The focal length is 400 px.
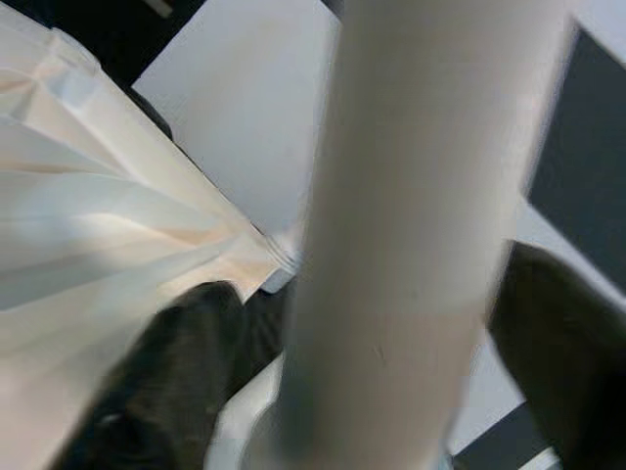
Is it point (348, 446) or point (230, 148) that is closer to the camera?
point (348, 446)

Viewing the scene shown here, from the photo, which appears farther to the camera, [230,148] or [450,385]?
[230,148]

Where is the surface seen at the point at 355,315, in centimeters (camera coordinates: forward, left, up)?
(7.2, -0.8, -1.6)

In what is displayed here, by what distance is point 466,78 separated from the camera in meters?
0.06

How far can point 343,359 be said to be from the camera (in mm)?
74

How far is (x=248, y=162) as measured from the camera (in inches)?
31.97

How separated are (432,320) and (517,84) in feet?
0.14

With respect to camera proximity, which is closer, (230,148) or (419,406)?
(419,406)

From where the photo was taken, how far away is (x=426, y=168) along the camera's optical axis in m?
0.07

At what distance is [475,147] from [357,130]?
0.02 m

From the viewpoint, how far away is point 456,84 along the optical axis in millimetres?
62

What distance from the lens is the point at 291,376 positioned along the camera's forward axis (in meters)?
0.08

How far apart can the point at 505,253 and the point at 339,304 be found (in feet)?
0.11

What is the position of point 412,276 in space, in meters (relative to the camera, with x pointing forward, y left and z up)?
(0.069, -0.017, -0.009)

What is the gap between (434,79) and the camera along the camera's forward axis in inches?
2.43

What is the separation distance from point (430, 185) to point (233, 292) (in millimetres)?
51

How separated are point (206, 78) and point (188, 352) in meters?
0.84

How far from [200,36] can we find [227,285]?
86.1 centimetres

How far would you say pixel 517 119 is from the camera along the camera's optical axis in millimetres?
64

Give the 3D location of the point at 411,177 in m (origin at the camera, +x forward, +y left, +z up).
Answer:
(0.066, -0.016, 0.008)

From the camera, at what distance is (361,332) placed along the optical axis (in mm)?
72
